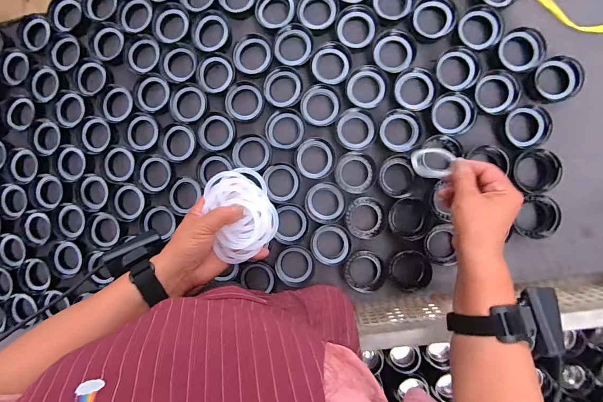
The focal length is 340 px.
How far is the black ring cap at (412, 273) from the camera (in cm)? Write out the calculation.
Endpoints: (387, 271), (432, 271)
True size ≈ 7.3 cm
Size in pixels = 432 − 387 = 45 px
Depth = focal length × true size / size in pixels = 340 × 7.3 / 45 = 55.2 cm
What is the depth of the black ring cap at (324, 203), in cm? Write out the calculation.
Endpoints: (324, 182), (324, 223)
True size ≈ 6.9 cm
Size in pixels = 223 − 182 = 41 px
Depth = focal length × true size / size in pixels = 340 × 6.9 / 41 = 57.2 cm
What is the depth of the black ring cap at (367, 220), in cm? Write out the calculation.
Endpoints: (364, 196), (364, 239)
True size ≈ 7.1 cm
Size in pixels = 239 − 196 = 43 px
Depth = focal length × true size / size in pixels = 340 × 7.1 / 43 = 56.1 cm
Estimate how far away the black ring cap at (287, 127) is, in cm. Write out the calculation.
Endpoints: (264, 129), (304, 129)
True size ≈ 6.8 cm
Size in pixels = 304 − 264 = 40 px
Depth = focal length × true size / size in pixels = 340 × 6.8 / 40 = 57.8 cm
